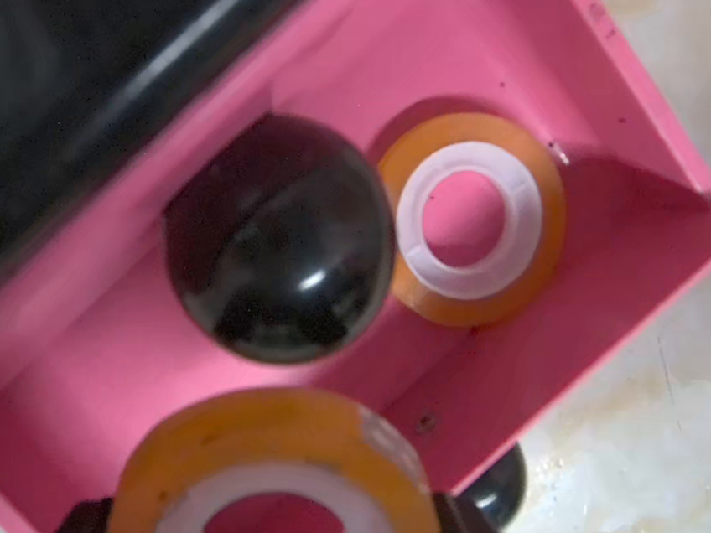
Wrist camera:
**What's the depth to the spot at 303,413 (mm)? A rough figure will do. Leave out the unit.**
81

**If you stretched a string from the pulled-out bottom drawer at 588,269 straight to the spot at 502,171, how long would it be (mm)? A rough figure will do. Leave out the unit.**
31

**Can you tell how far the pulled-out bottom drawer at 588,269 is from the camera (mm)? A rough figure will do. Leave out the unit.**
157

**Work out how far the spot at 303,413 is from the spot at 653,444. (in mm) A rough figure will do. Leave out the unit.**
224

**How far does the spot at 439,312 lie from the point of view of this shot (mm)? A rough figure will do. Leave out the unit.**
158

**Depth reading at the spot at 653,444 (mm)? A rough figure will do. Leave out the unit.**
260

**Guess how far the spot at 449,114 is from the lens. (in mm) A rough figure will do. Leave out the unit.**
150

